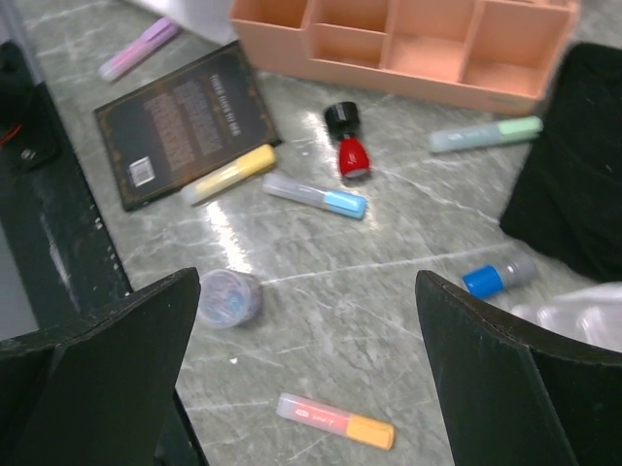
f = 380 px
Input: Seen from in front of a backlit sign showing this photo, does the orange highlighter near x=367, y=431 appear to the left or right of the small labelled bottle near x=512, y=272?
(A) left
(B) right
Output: (A)
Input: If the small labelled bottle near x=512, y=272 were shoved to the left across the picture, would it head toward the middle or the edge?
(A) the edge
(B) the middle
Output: (B)
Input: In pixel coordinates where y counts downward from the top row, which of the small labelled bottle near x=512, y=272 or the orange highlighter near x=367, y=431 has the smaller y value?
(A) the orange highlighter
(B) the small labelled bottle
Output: (B)
